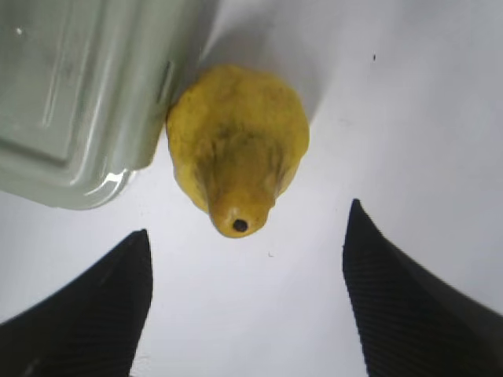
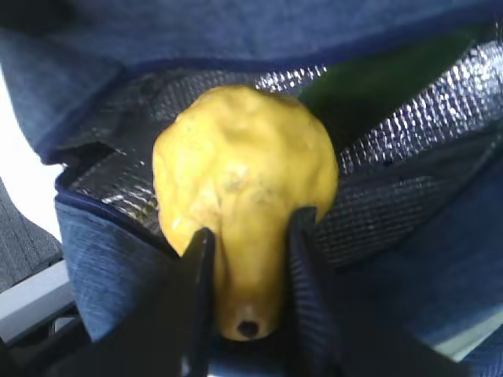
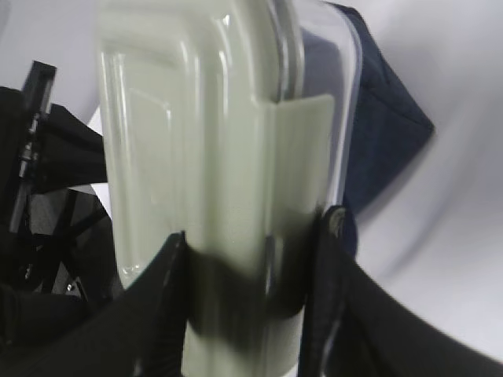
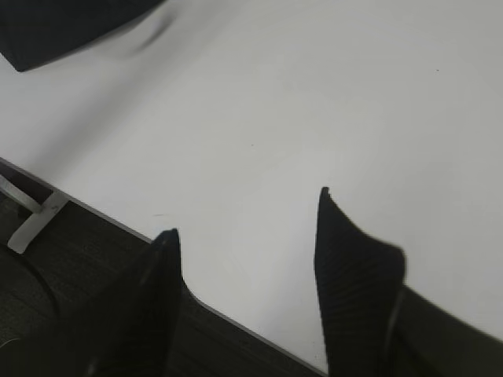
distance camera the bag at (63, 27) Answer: 46.9 cm.
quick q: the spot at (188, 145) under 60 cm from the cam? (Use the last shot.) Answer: Yep.
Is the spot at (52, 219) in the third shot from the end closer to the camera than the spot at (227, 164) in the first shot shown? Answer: Nope.
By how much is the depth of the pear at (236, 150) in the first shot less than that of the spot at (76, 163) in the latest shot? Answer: 25.3 cm.
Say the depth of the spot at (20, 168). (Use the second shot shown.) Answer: 32.3 cm.
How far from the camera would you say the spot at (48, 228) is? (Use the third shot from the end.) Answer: 31.3 cm.
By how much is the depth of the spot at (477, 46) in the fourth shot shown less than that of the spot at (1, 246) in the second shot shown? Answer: 71.7 cm.
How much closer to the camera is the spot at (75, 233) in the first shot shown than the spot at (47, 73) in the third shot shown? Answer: 4.5 cm.
